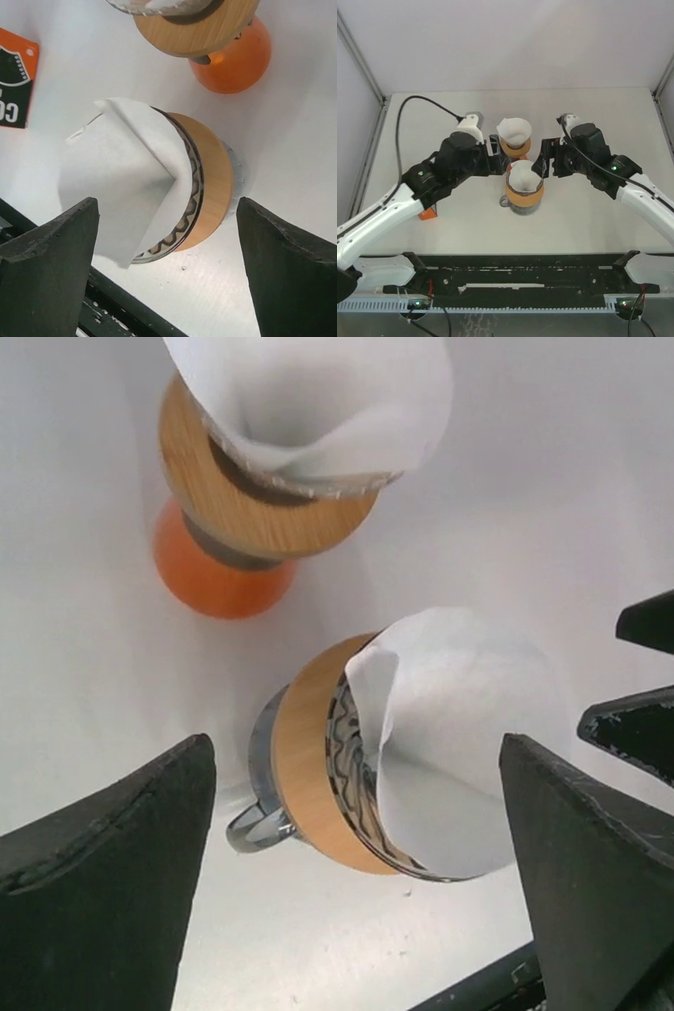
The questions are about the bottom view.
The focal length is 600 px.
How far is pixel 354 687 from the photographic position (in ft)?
0.75

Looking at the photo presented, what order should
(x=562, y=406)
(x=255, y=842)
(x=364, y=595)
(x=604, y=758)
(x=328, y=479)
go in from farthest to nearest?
(x=562, y=406), (x=604, y=758), (x=364, y=595), (x=255, y=842), (x=328, y=479)

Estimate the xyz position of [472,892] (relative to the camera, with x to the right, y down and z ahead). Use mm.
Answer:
(96, 154, 420)

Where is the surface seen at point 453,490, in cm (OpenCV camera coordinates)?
(9.1, -14.3, 46.6)

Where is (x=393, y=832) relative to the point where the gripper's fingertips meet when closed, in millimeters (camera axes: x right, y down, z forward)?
(16, 40, 70)

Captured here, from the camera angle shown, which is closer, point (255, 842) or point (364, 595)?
point (255, 842)

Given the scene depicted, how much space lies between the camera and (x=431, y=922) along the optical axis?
406 millimetres

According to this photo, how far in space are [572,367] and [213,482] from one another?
429 mm

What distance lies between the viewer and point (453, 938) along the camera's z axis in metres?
0.41

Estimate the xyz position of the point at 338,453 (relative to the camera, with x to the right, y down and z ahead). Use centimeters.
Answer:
(0.0, -7.6, 20.8)

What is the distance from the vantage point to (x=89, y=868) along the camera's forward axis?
0.08 meters

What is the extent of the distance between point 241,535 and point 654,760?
17.8 centimetres

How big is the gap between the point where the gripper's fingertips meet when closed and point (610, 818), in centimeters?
7.0

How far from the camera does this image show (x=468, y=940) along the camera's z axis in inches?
16.27

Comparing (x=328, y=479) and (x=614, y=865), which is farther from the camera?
(x=328, y=479)

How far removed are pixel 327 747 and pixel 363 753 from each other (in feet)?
0.06

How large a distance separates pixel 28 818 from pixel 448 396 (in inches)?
11.87

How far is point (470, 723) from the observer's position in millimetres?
263

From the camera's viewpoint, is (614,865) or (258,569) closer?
(614,865)

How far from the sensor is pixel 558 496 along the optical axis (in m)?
0.50

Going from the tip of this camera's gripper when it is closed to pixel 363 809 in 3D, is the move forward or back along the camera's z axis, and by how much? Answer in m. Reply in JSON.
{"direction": "forward", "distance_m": 0.074}

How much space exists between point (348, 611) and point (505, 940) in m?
0.26

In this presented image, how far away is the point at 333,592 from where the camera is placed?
0.42 metres

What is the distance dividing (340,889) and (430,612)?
226 millimetres

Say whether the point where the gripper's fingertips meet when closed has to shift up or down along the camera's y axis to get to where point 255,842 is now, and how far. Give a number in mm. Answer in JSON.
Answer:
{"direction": "down", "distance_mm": 79}

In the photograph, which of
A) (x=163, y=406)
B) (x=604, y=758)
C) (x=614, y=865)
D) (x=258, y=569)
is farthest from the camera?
(x=604, y=758)

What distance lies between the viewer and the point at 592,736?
7.73 inches
